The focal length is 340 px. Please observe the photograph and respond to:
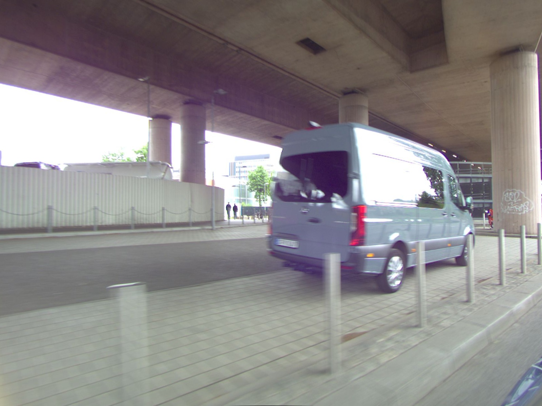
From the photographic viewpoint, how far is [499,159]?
1677cm

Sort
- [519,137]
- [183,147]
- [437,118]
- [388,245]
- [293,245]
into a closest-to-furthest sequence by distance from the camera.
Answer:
[388,245] → [293,245] → [519,137] → [183,147] → [437,118]

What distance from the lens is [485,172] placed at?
1375 inches

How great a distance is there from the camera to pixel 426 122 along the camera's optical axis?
103 ft

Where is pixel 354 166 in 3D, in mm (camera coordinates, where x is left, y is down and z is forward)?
(-1202, -509, 4816)

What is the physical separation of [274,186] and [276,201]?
0.27 metres

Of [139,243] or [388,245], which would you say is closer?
[388,245]

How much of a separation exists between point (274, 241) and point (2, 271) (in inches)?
201

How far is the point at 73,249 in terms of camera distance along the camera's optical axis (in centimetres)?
906

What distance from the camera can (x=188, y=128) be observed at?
975 inches

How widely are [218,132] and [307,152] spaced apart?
30.4 m

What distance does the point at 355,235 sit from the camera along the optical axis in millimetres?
4851

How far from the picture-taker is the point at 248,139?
37.6 m

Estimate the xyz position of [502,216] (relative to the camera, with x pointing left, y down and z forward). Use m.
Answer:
(-11.47, 0.64, 16.65)

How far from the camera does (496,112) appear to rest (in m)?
16.9

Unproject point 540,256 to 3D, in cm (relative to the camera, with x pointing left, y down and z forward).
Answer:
(-673, 129, 839)

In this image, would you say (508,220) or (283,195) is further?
(508,220)

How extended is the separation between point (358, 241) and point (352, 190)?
71cm

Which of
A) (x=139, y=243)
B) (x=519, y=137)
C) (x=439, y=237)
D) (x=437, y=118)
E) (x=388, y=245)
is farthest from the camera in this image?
(x=437, y=118)

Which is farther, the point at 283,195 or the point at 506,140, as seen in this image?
the point at 506,140

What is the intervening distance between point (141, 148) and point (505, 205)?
46.1m

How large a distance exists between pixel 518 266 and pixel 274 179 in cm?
552

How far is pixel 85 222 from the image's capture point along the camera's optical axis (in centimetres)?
1633
